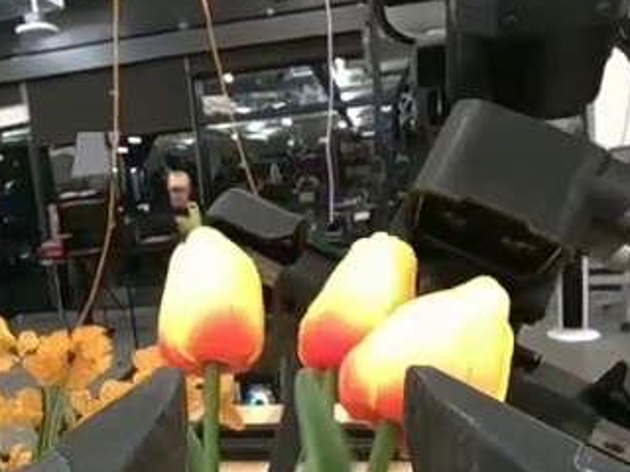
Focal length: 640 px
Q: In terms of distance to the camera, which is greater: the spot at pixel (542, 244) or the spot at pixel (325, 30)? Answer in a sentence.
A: I'd go with the spot at pixel (325, 30).
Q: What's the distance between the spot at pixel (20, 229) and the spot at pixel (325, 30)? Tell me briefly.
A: Approximately 2801 mm.
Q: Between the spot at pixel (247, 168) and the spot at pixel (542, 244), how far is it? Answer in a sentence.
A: That's roughly 4683 mm.
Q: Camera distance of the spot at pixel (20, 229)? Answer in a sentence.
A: The depth is 4877 mm.
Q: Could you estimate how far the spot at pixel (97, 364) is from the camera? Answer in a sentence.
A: The spot at pixel (97, 364) sits about 286 mm away.
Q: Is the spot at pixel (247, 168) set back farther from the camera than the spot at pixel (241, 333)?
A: Yes.
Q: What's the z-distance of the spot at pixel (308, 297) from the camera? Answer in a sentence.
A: It's 224 mm away.
